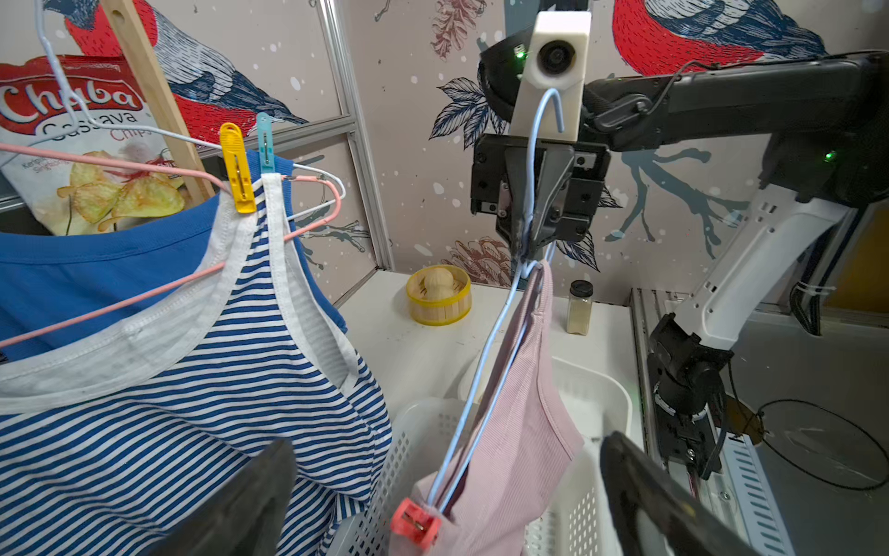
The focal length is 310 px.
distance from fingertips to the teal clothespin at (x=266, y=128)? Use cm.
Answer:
33.0
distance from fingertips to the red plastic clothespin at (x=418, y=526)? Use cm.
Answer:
11.4
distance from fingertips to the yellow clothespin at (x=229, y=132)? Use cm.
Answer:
22.5
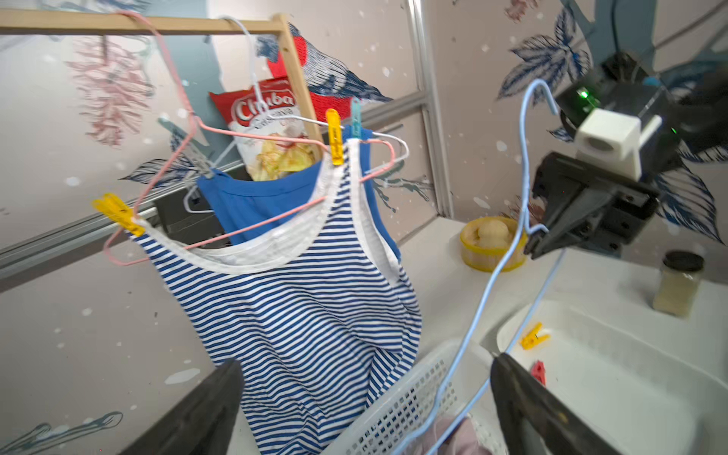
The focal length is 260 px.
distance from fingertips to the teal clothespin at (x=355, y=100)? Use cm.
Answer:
33.3
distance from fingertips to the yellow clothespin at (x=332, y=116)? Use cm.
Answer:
23.7
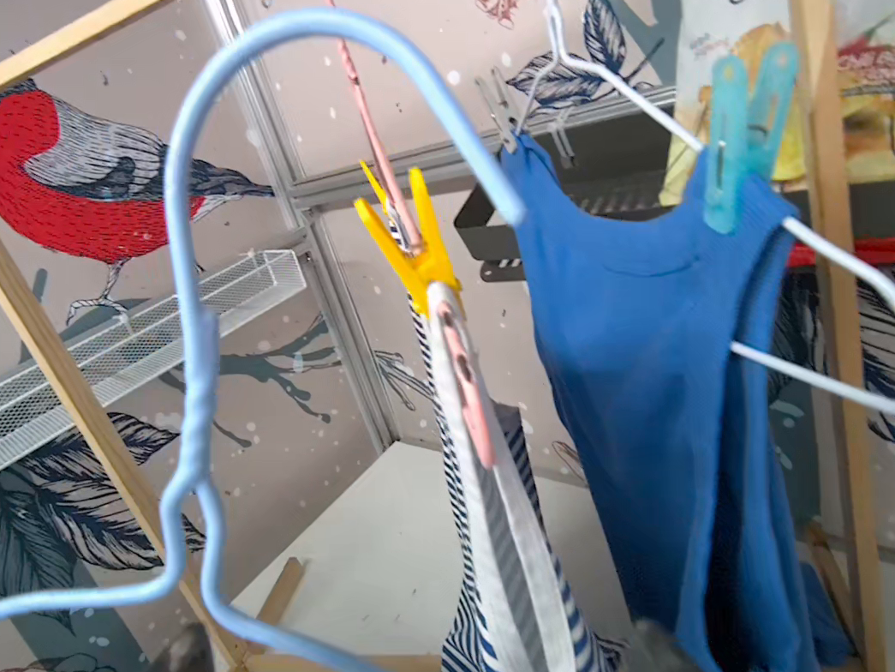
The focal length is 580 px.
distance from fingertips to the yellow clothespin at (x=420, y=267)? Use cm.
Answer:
12.8
